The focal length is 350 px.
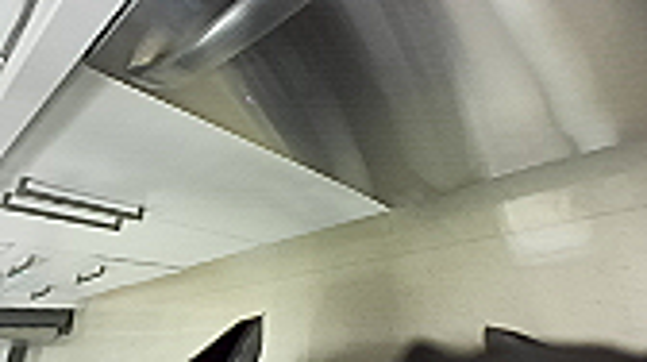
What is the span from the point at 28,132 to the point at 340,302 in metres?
0.828

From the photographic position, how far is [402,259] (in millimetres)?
943

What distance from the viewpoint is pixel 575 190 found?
0.754 metres

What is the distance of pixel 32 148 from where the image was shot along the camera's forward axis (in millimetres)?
544

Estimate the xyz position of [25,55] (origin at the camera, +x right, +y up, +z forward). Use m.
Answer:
(-0.286, 0.120, 0.333)

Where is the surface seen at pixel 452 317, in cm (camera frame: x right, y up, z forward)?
(30.9, -32.9, 82.8)

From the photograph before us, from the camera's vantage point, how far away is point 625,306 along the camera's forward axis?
65.7 cm

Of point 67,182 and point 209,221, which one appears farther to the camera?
point 209,221

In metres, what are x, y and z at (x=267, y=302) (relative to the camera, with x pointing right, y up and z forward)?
(-0.192, -0.428, 1.214)

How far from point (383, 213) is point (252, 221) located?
1.243ft

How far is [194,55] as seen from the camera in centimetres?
29.3

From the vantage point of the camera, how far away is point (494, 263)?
0.808 m

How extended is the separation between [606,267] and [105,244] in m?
1.293

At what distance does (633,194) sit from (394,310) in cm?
57.8

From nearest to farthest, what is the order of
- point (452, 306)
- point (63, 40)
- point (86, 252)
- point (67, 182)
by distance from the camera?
point (63, 40) → point (67, 182) → point (452, 306) → point (86, 252)

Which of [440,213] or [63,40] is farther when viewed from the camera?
[440,213]

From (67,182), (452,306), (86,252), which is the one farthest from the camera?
(86,252)

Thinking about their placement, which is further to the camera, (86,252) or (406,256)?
(86,252)

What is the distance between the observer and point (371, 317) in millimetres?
947

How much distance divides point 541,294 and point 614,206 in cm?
23.4

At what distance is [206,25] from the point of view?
271 mm

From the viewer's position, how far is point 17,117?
16.82 inches

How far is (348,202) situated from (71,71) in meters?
0.600
